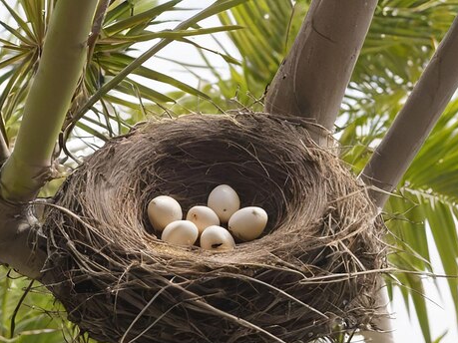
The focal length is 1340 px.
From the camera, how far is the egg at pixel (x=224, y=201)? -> 41in
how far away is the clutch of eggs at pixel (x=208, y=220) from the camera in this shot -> 41in
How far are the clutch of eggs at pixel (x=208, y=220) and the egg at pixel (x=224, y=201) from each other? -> 1in
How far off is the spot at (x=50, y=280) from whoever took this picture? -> 36in
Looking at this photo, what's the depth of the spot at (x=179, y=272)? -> 34in
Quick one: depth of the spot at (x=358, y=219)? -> 36in
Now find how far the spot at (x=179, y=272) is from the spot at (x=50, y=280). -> 4in
